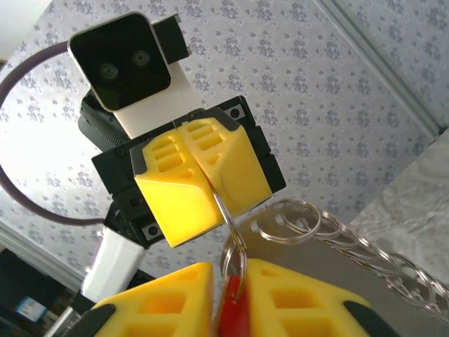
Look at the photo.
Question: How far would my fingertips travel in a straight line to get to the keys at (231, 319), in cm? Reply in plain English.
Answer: approx 1.9 cm

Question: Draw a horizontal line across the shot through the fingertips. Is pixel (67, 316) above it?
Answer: no

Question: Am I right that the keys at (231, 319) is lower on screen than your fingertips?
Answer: yes

